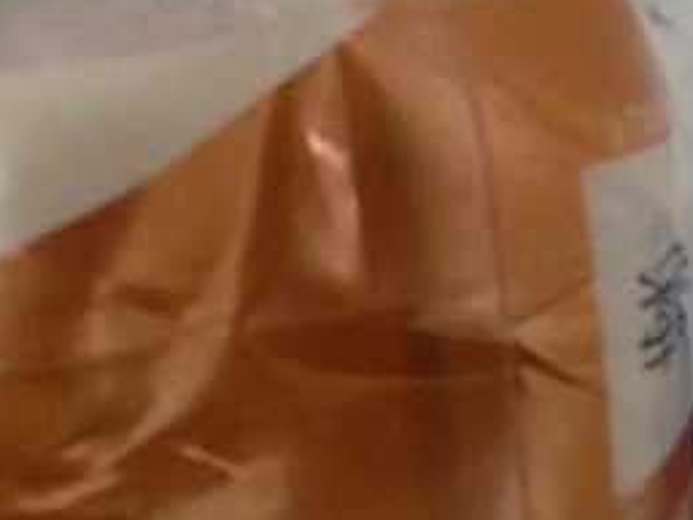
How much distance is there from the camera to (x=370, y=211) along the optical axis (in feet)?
0.200

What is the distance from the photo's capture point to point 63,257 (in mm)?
56

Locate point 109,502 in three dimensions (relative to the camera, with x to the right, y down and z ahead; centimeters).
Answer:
(-1.2, 1.2, 5.4)

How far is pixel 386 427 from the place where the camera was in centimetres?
5.9

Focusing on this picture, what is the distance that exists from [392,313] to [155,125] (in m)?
0.017

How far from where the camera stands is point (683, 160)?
111mm

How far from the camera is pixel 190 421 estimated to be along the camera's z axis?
0.182ft

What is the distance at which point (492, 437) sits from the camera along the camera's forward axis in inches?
2.39

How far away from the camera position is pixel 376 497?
5.8cm

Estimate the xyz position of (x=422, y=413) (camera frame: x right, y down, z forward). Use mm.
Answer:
(4, 9, 60)

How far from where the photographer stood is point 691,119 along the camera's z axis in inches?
4.37

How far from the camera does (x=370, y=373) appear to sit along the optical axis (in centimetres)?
5.9

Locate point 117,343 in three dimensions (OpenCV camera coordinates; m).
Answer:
(-0.012, 0.004, 0.055)
